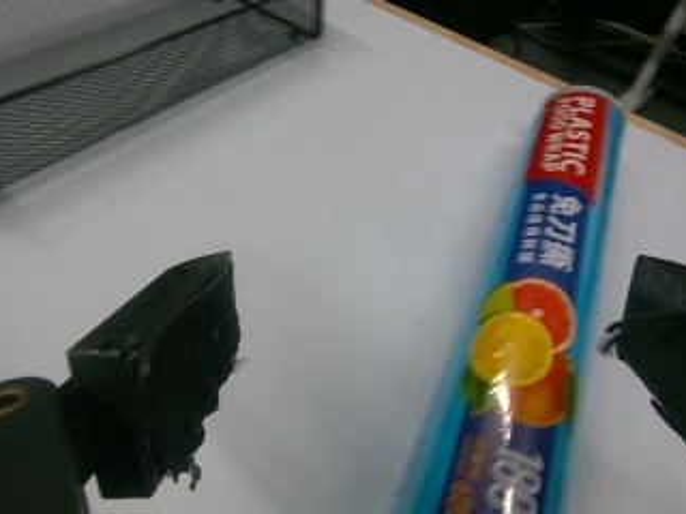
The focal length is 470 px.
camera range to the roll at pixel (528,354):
17 centimeters.
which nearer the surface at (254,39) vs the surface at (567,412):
The surface at (567,412).
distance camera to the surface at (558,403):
16 centimeters.
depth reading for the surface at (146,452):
7 centimeters.
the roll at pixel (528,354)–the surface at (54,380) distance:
21 centimeters.
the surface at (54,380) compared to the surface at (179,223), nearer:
The surface at (54,380).
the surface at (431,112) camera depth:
37 centimeters.
